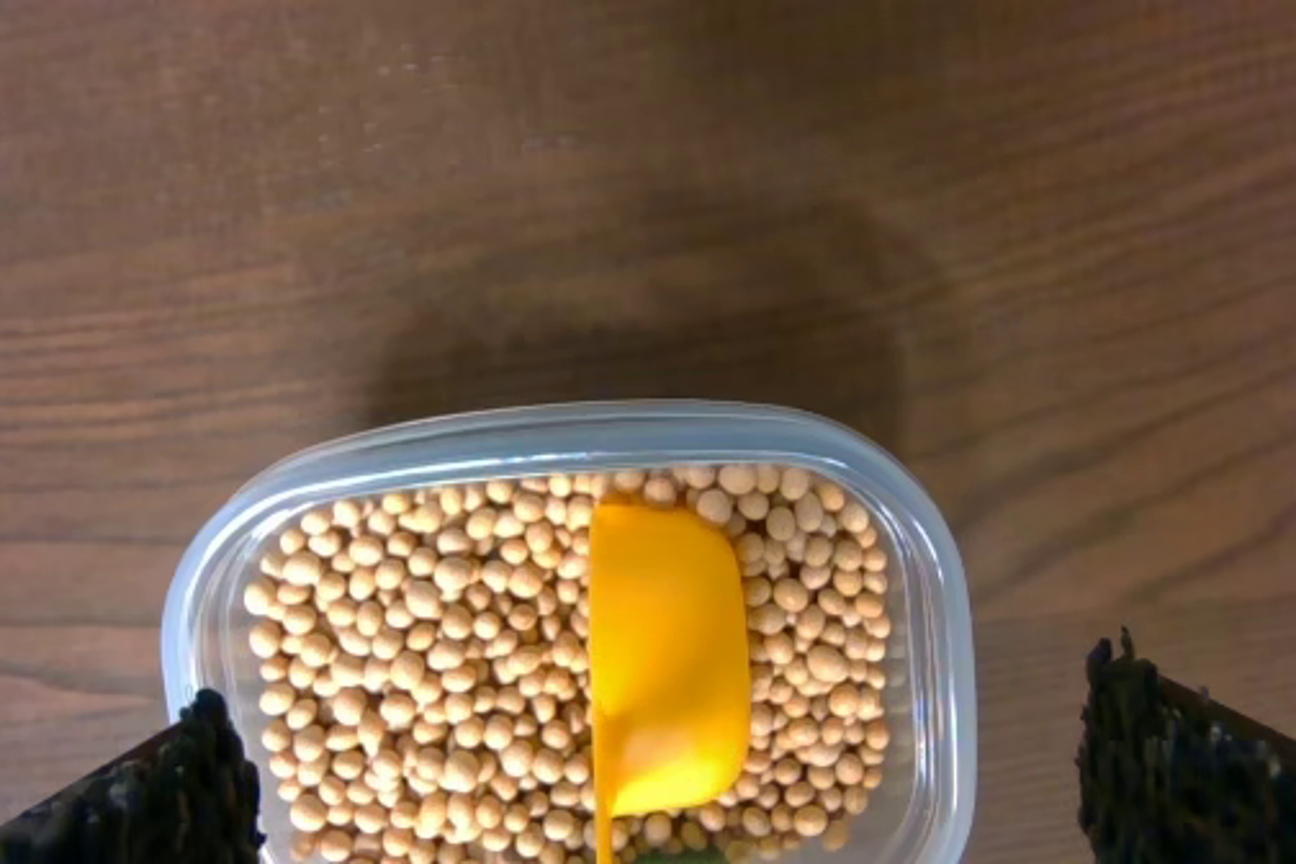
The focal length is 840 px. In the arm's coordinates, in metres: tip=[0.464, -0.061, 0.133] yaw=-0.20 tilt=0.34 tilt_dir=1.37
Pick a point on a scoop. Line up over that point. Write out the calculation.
Scoop: at (667, 600)
Going straight down, the gripper lands at: (641, 606)
Gap right in the picture ≈ 0.005 m
Gap up in the picture ≈ 0.000 m
Picture right, in the arm's axes = (cos(yaw), sin(yaw)) = (cos(-0.20), sin(-0.20)) = (0.980, -0.199)
Picture up, in the arm's axes = (-sin(yaw), cos(yaw)) = (0.199, 0.980)
Move = gap right × picture right + gap up × picture up = 0.005 × (0.980, -0.199) + 0.000 × (0.199, 0.980) = (0.005, -0.001) m
New position = tip + move = (0.464, -0.061) + (0.005, -0.001) = (0.469, -0.062) m
Distance to move = √(0.005² + (-0.001)²) = 0.005 m
Lined up to begin with (within 0.02 m)? 0.005 < 0.02, so yes
